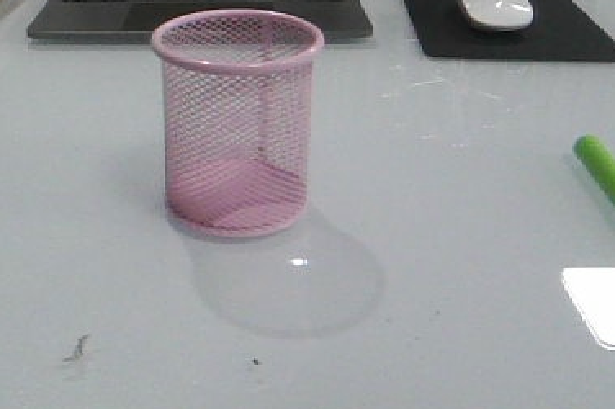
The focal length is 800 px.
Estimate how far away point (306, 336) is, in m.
0.36
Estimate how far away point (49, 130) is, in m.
0.55
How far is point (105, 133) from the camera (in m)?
0.55
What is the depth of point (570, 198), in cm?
46.3
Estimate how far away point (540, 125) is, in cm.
54.9
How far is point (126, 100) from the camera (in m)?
0.60
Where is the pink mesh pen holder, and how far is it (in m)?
(239, 84), 0.385 m
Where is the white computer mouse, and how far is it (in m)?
(486, 8), 0.705 m
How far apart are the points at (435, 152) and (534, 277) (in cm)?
13.2
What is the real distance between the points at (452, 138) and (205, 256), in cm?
20.5
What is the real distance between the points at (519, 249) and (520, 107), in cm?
19.1
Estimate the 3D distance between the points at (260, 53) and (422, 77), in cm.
21.4
